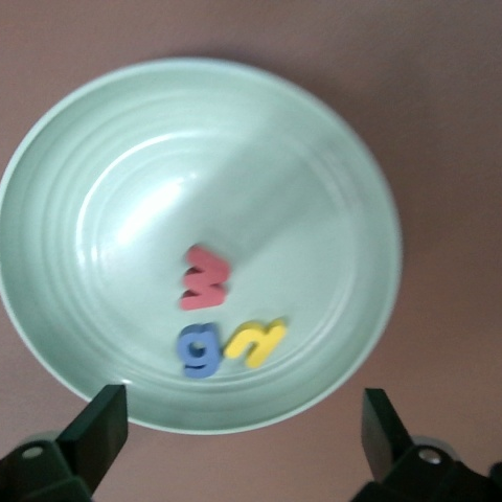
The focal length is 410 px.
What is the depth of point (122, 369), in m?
0.235
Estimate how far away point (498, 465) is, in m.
0.102
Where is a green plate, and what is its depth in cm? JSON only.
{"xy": [169, 156], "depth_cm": 20.0}
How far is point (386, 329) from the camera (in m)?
0.248
